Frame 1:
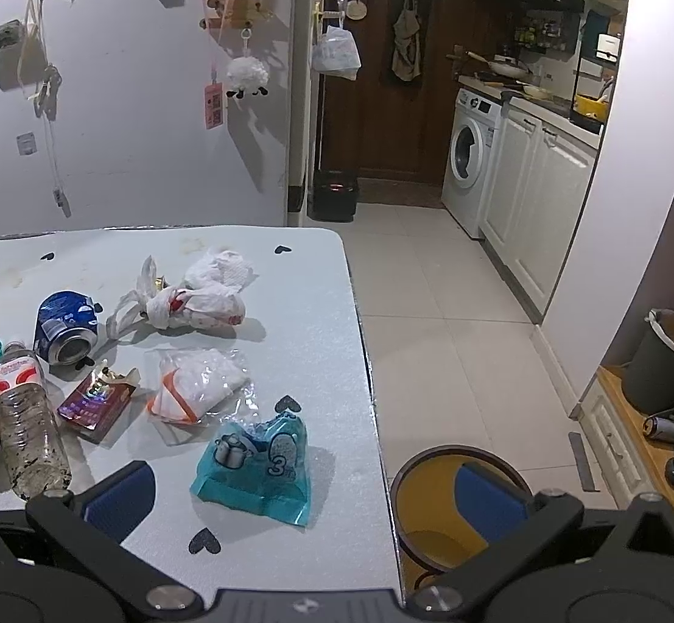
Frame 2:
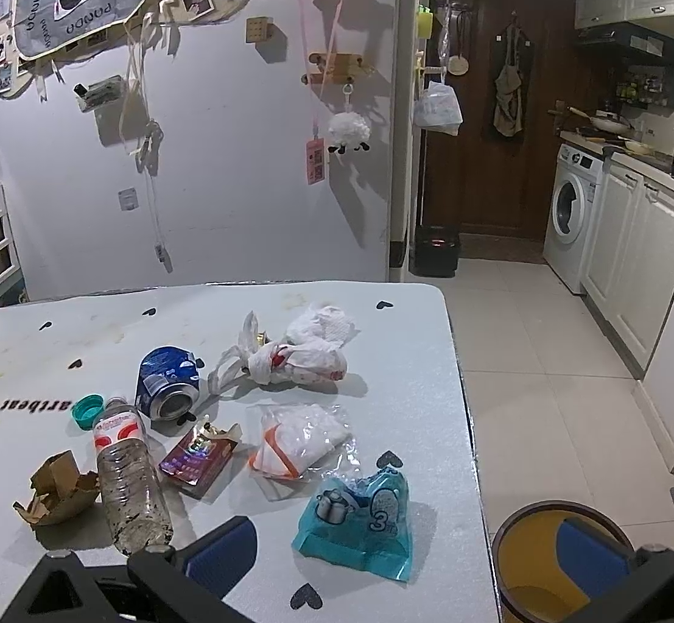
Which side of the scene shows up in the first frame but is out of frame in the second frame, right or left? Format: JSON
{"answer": "right"}
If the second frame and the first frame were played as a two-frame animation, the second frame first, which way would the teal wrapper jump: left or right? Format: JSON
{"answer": "left"}
